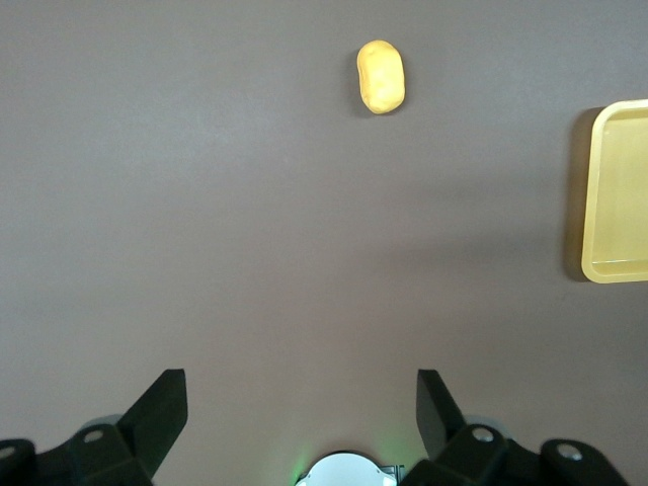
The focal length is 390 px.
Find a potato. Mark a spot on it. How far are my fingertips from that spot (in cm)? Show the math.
Where the fingertips would meet: pixel (302, 395), depth ≈ 16.4 cm
Potato: pixel (381, 73), depth ≈ 49.9 cm
Forward = object depth - fingertip depth = 49.9 - 16.4 = 33.5 cm
Right of the fingertips ≈ 7.9 cm
Down from the fingertips ≈ -28.5 cm
Straight-line distance = sqrt(forward^2 + right^2 + down^2) = sqrt(33.5^2 + 7.9^2 + (-28.5)^2) = 44.7 cm
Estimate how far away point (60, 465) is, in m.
0.100
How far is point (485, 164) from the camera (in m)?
0.576
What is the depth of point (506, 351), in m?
0.639
